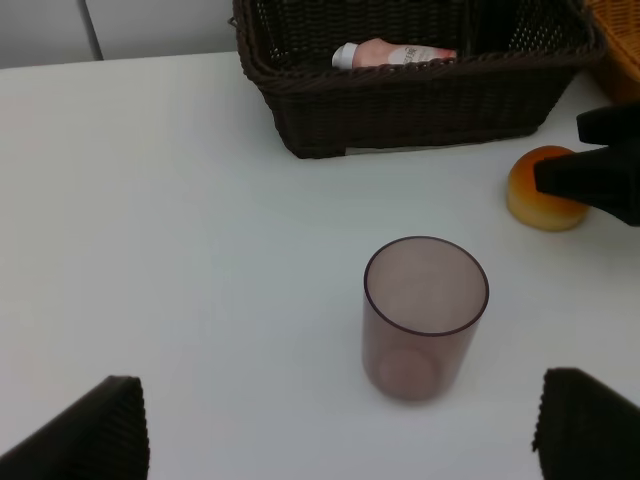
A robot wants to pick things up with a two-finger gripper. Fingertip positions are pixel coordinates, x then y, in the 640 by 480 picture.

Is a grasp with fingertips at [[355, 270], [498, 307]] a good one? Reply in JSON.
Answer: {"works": true}

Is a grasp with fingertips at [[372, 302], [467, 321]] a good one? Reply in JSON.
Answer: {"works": false, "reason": "too_narrow"}

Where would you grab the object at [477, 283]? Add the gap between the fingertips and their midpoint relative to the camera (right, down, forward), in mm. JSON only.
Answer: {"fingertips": [[345, 290], [498, 327]], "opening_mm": 90, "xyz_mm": [59, 42, 357]}

